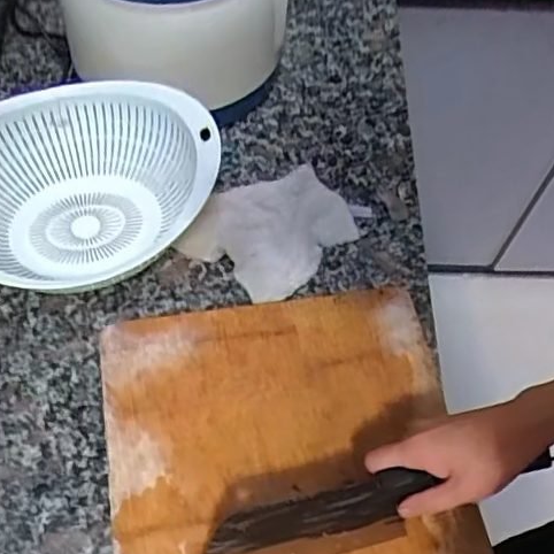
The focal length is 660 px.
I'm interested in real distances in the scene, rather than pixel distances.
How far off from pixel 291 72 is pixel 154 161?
228 millimetres

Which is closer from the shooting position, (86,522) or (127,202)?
(86,522)

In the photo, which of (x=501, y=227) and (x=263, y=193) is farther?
(x=501, y=227)

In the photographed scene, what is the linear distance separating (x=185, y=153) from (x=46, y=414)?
0.899 feet

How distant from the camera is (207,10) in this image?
630mm

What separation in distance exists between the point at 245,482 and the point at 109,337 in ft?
0.588

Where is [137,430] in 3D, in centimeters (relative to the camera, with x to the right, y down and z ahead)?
(-11.7, 12.9, 53.7)

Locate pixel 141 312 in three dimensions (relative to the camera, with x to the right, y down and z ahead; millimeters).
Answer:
(-130, 34, 627)

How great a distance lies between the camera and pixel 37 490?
1.733ft

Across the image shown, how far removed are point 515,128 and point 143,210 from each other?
29.37 inches

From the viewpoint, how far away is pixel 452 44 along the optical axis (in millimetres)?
985

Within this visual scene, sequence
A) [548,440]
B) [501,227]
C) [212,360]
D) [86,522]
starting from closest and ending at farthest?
[548,440] → [86,522] → [212,360] → [501,227]

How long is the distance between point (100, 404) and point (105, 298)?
108 mm

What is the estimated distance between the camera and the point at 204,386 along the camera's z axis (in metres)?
0.569

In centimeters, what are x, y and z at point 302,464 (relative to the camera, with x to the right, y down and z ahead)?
(2.1, 15.6, 54.0)

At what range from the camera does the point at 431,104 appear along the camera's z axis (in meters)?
1.061

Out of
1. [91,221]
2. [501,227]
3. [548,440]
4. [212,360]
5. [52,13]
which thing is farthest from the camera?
[501,227]

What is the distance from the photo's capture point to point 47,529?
512 millimetres

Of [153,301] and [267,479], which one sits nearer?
[267,479]

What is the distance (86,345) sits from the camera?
60.0 cm

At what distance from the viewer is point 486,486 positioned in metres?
0.440

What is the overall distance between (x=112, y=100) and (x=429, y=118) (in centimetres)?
58.0

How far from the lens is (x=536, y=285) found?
1.548 metres
